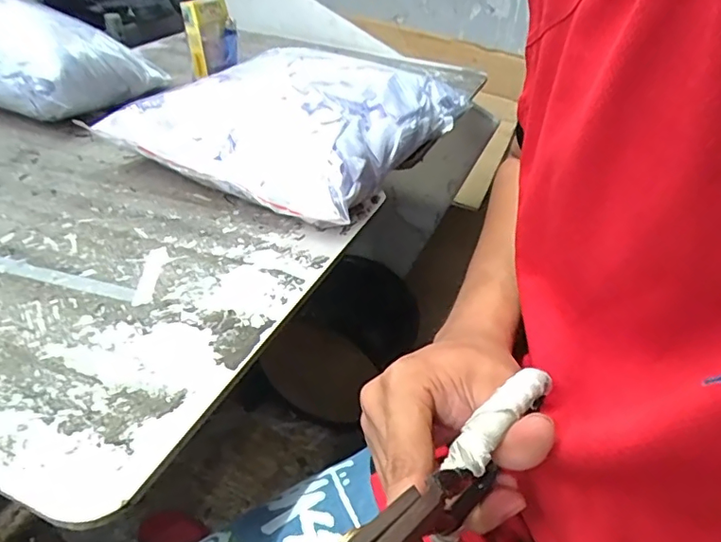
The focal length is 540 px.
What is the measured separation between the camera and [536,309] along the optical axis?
1.062ft

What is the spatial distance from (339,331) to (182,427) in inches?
33.29

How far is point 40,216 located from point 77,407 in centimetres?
23.7

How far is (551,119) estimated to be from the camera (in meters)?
0.284

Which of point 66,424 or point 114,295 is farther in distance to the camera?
point 114,295

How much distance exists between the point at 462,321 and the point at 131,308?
24.0 cm

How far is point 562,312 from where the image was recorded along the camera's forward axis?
305mm

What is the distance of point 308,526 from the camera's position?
1.326 feet

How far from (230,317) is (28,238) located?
204 millimetres

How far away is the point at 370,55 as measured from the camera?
3.037 ft

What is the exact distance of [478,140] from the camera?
37.85 inches

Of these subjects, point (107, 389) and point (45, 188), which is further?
point (45, 188)

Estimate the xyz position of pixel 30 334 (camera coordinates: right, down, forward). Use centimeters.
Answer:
(-22.6, 4.3, 36.9)

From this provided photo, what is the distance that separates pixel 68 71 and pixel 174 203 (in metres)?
0.226

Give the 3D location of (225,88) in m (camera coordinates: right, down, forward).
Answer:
(-0.138, -0.186, 0.550)

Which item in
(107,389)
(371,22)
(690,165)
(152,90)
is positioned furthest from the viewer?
(371,22)

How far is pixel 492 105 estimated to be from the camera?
1138 millimetres

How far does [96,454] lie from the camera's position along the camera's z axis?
30.1 centimetres

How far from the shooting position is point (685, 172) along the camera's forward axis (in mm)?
218

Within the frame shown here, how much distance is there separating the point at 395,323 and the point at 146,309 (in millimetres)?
891

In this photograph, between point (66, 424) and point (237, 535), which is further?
point (237, 535)

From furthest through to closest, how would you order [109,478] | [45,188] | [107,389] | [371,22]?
[371,22]
[45,188]
[107,389]
[109,478]

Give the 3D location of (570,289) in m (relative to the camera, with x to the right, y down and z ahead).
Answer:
(0.115, 0.010, 0.295)
